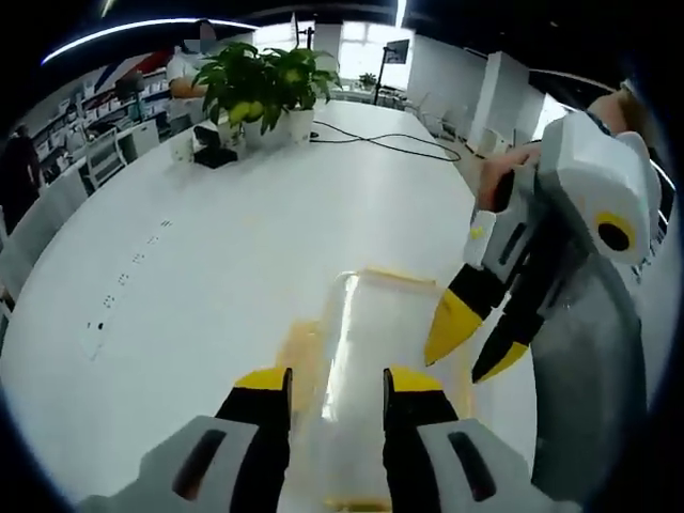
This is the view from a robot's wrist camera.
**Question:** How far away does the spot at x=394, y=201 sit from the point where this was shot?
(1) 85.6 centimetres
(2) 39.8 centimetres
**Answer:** 2

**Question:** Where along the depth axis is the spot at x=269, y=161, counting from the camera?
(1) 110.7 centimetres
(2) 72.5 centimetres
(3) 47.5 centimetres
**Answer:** 3

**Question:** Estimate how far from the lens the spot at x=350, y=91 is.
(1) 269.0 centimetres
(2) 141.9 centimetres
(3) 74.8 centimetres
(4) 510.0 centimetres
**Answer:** 1

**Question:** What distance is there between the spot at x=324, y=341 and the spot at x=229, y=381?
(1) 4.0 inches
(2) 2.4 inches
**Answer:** 1

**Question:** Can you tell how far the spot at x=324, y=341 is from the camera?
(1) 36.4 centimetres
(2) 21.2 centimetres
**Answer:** 2

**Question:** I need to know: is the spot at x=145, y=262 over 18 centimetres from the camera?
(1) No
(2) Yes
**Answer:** 2

